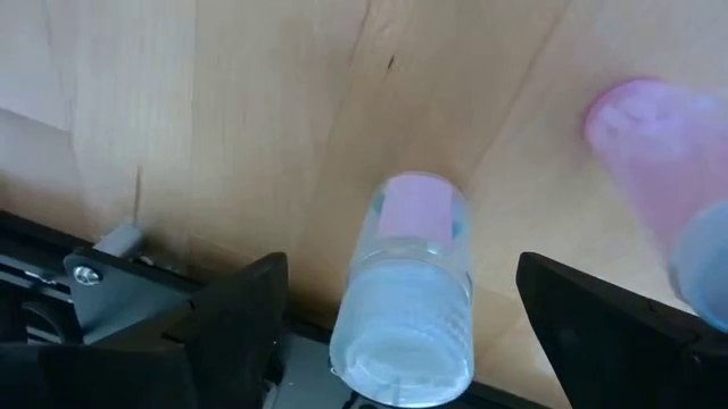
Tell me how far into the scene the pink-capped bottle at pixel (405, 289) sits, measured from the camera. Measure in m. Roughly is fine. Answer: Estimated at 0.08 m.
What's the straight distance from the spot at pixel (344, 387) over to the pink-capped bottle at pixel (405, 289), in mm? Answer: That's roughly 97 mm.
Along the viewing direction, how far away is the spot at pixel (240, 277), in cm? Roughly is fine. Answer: The depth is 8 cm.
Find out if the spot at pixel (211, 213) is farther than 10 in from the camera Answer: No
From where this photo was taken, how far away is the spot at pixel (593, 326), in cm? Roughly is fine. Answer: Roughly 7 cm.
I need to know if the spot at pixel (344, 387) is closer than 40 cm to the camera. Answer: Yes
